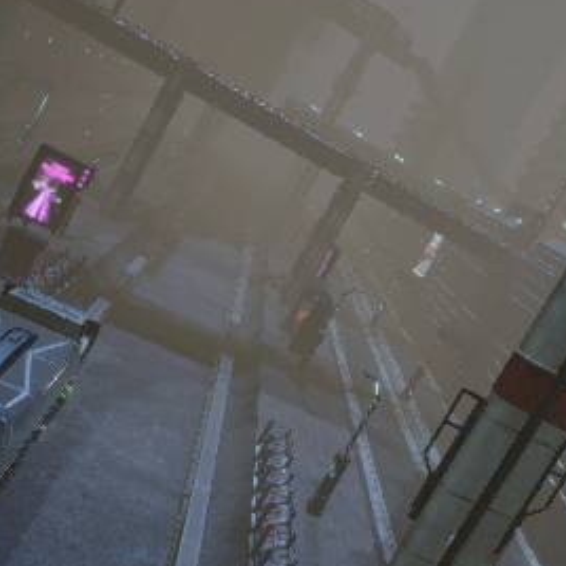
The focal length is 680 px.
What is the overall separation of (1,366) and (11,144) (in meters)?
42.7

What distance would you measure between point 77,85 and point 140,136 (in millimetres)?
26399

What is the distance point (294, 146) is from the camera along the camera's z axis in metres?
47.5

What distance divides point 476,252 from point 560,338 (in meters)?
36.1

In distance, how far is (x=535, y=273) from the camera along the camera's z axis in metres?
43.8

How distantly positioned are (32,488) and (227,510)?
6.28 m

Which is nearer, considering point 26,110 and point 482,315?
point 482,315

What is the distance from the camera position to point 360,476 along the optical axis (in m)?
30.1

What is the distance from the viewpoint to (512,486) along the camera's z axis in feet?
50.5

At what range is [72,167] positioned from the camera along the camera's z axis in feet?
102

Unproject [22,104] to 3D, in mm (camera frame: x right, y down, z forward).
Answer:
(-22332, -16003, 66390)

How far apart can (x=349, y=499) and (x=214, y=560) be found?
7.43 meters

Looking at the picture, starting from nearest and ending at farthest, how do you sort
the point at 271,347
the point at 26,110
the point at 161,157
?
the point at 271,347, the point at 26,110, the point at 161,157

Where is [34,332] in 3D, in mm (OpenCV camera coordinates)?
(-6240, 1297, 19527)

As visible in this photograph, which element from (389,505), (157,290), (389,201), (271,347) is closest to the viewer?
(389,505)

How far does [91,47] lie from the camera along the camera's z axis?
76.6 metres

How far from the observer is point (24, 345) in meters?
17.5

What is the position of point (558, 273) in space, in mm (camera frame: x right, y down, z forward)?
(18119, -617, 41614)

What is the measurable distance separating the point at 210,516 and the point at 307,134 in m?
29.2

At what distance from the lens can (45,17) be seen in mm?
59655

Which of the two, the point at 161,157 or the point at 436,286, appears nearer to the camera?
the point at 436,286

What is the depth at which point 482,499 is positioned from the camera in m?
15.4
